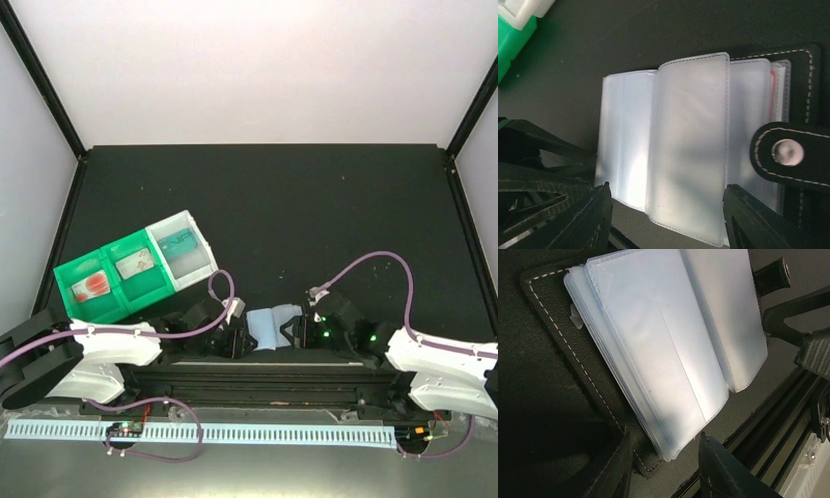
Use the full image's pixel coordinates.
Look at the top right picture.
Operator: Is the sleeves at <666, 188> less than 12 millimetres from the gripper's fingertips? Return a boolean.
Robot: False
